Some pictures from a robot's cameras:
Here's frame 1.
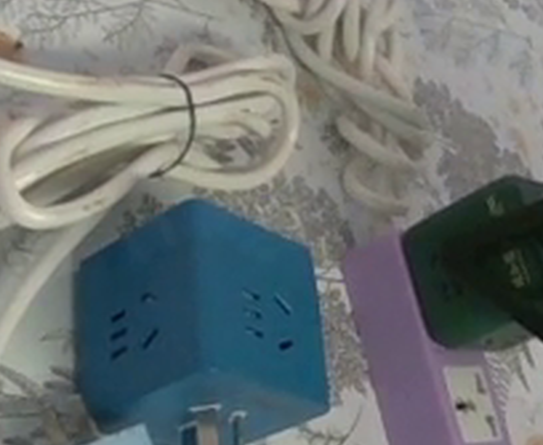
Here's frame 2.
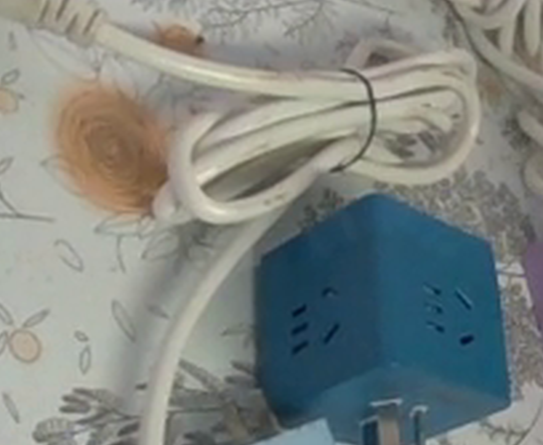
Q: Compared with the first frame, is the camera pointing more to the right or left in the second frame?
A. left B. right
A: A
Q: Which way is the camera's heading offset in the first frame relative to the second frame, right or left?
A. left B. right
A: B
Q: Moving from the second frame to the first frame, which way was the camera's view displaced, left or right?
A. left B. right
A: B
